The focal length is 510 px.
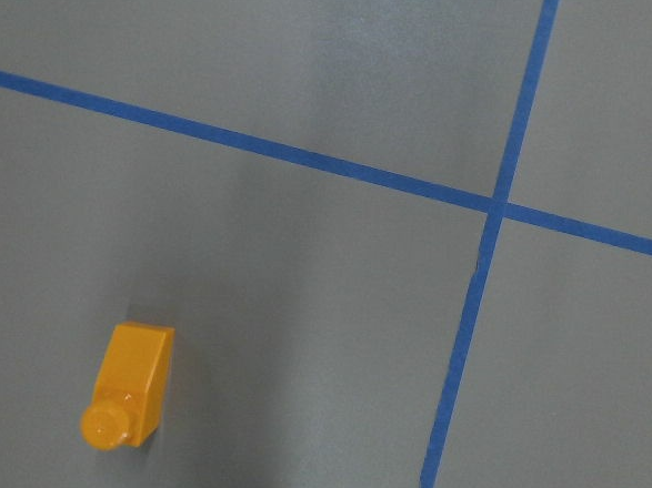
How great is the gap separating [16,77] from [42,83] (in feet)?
0.058

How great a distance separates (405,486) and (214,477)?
12.1 cm

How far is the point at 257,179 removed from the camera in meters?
0.328

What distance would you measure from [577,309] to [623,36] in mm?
180

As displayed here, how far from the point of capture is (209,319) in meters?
0.327

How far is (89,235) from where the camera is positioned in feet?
1.067

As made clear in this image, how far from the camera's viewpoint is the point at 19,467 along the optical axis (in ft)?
1.062

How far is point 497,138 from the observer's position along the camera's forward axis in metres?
0.330

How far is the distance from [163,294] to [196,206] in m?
0.060

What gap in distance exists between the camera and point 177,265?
0.326m

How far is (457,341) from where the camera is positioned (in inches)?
12.95

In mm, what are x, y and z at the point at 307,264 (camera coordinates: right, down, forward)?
(-12, 13, 328)

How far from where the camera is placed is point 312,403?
0.327m

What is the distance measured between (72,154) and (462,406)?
0.971ft

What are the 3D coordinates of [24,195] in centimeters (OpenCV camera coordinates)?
(-19.2, -3.1, 32.5)

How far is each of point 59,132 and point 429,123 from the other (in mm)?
237

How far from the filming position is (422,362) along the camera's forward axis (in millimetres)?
329

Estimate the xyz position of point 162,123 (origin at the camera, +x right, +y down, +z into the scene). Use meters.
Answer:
(-0.104, -0.077, 0.326)
